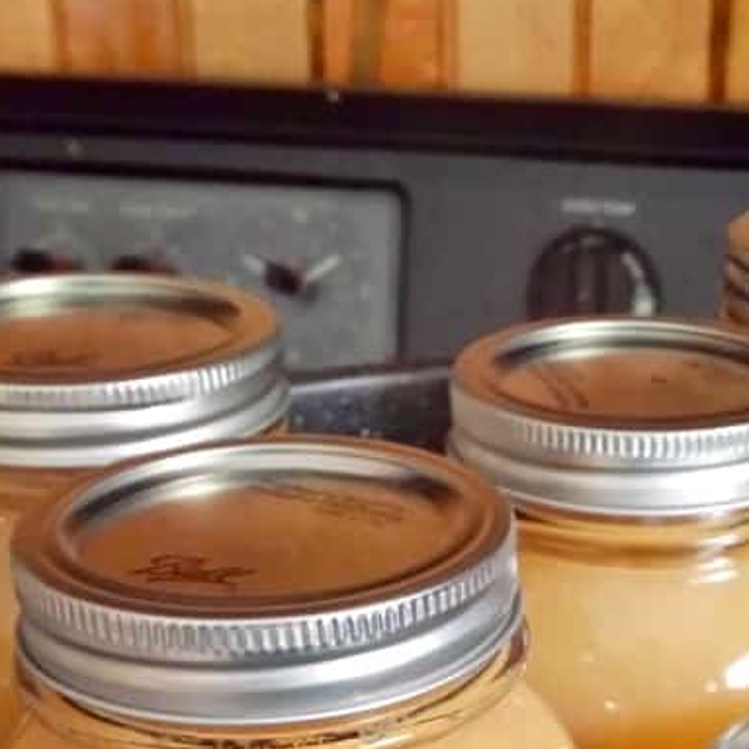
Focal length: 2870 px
Q1. Distance from camera: which is greater, the surface at (x=613, y=671) or the surface at (x=325, y=714)?
A1. Probably the surface at (x=613, y=671).

Q2. How much distance separates the camera from the metal canning lid near (x=264, y=581)? Measure in cm.
A2. The camera is 45.3 centimeters from the metal canning lid near (x=264, y=581).

Q3. Which one's nearer, the surface at (x=245, y=615) or the surface at (x=214, y=396)?
A3. The surface at (x=245, y=615).

